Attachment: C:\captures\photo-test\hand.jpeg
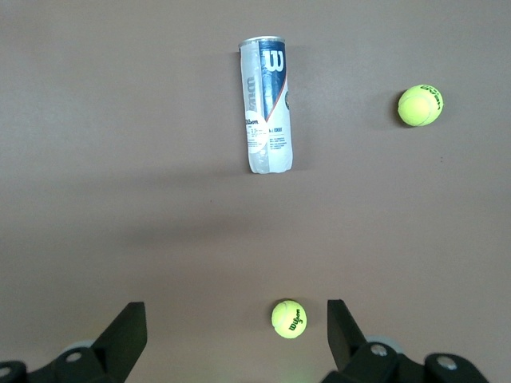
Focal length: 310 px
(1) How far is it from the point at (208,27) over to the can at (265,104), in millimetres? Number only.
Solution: 188
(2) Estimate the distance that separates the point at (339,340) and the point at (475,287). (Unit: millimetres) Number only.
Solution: 635
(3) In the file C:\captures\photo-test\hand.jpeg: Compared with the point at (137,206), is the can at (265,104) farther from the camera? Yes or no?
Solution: No
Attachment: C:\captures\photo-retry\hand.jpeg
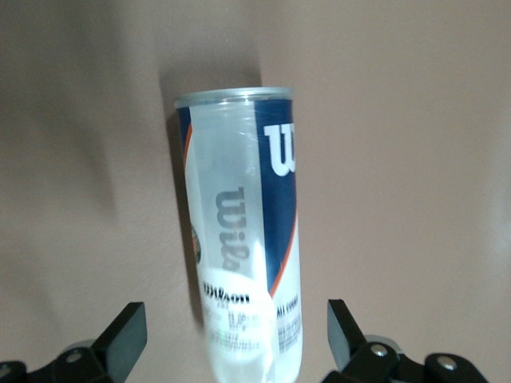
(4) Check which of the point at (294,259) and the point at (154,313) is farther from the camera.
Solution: point at (154,313)
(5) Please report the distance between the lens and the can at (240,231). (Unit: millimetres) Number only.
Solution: 171
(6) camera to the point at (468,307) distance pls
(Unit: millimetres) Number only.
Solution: 367
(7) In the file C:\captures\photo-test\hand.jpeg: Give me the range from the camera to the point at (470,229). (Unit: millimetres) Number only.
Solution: 581
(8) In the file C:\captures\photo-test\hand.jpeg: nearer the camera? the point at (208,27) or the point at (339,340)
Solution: point at (339,340)
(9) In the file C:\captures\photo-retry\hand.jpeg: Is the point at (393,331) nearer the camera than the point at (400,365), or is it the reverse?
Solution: point at (400,365)
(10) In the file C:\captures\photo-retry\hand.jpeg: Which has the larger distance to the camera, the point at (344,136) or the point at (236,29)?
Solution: point at (344,136)
